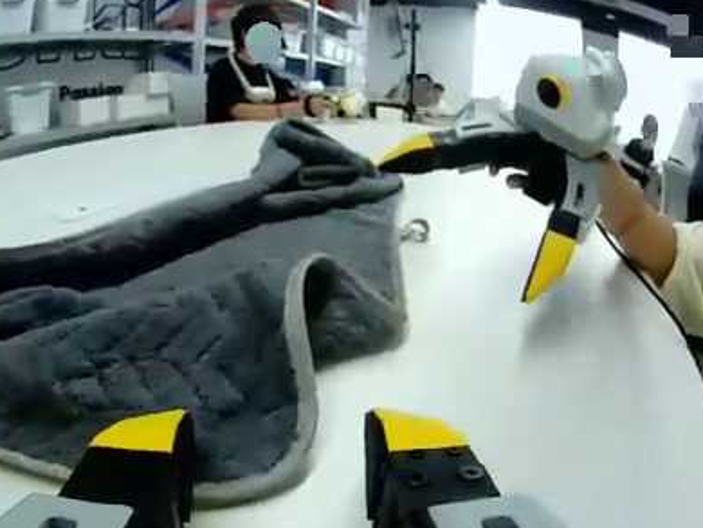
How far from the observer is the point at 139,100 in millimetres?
1946

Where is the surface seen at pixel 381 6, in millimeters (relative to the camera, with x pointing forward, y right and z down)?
(5081, 670, -4034)

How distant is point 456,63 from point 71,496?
637.5cm

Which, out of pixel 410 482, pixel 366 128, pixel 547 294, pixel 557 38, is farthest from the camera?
pixel 557 38

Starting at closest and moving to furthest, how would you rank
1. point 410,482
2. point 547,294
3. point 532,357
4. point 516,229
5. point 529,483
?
1. point 410,482
2. point 529,483
3. point 532,357
4. point 547,294
5. point 516,229

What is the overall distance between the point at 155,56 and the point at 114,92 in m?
0.472

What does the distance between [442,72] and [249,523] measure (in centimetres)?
636.1

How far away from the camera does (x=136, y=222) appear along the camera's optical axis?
224 mm

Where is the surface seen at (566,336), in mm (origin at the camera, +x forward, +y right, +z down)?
(229, 150, 49)

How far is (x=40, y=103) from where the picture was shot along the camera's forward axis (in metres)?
1.428

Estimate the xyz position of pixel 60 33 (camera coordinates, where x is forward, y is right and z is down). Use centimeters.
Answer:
(124.7, -141.4, -119.0)

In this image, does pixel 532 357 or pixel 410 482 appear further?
pixel 532 357

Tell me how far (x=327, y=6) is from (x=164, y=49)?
293.8 centimetres

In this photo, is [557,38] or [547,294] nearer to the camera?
[547,294]

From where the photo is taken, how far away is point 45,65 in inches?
64.87

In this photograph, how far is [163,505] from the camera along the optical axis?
2.44 inches

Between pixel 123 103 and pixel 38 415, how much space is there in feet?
7.792

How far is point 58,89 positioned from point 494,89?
5576mm

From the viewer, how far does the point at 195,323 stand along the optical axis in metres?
0.160

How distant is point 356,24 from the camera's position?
13.639ft

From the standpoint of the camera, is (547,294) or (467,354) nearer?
(467,354)

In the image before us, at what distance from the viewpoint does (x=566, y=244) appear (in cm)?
21.4

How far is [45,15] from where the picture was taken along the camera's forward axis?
1147 mm
